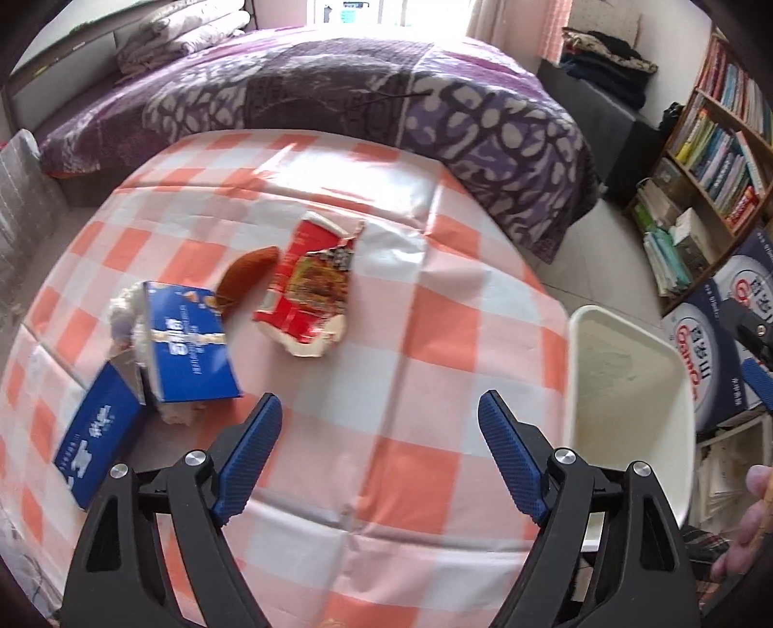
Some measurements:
> Would a person carrying the red snack packet over to the white bin near <629, 393> have to move it toward the right or the left side of the photo?
Options: left | right
right
> The orange-and-white checked plastic cloth near <379, 515> is where the white bin near <629, 393> has to end up. Which way does it move, left or right?
Options: right | left
left
> Does the red snack packet measure over 0.027 metres across?
Options: No | Yes
Yes
